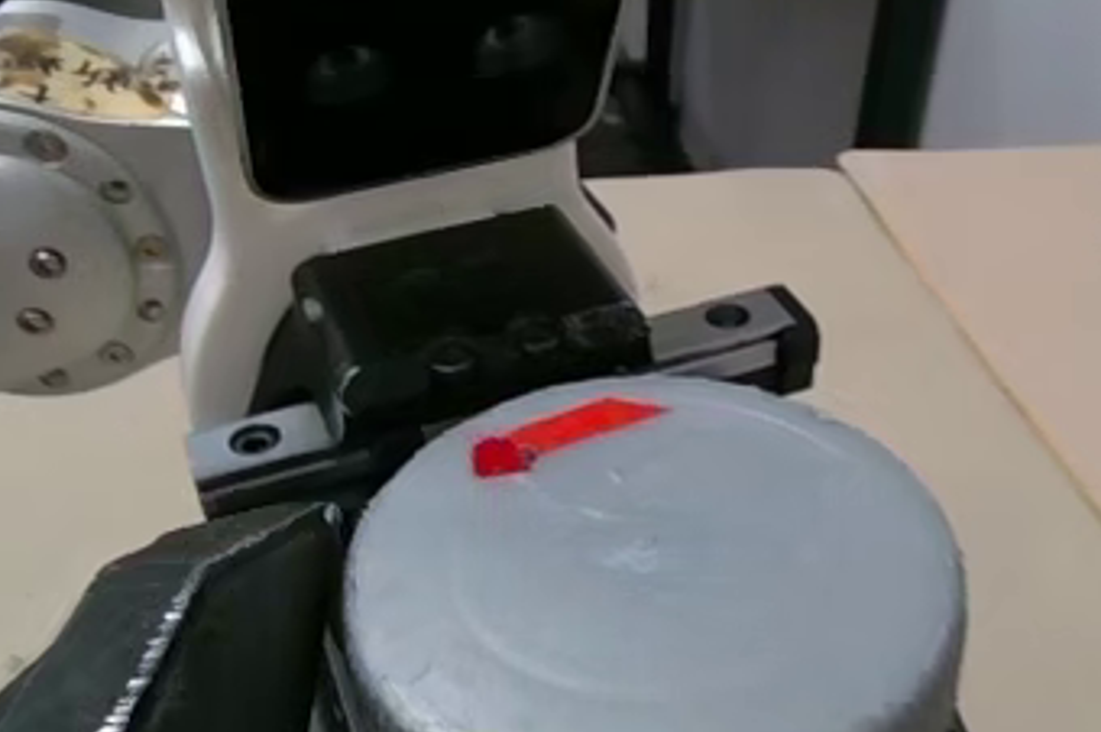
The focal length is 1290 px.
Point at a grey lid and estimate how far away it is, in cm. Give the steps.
Pixel: (658, 655)
Edge pixels: (348, 631), (963, 631)
Size in the image = 963 - 348 = 615 px
Real size ≈ 4.3 cm
Distance from the camera = focal length · real size / size in the image = 1290 · 4.3 / 615 = 9.0 cm
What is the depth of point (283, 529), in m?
0.09
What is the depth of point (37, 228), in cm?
20.7
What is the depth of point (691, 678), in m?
0.09
